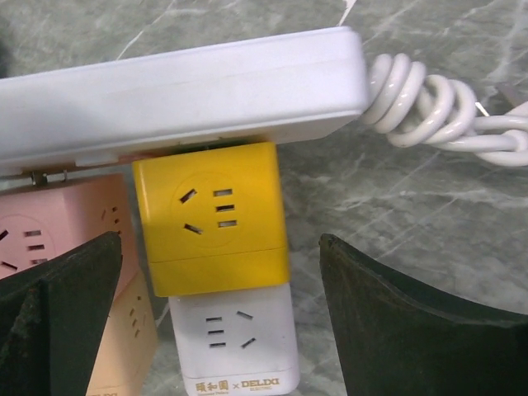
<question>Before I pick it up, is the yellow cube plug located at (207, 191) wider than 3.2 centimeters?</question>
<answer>Yes</answer>
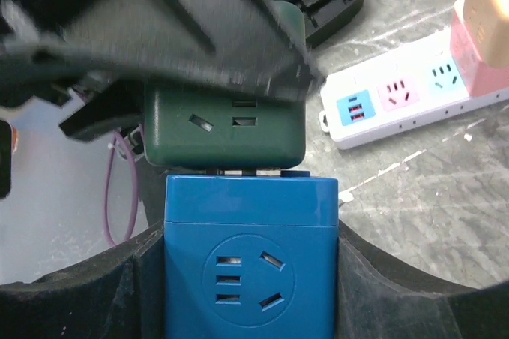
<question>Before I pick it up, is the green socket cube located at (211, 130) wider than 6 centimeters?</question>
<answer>No</answer>
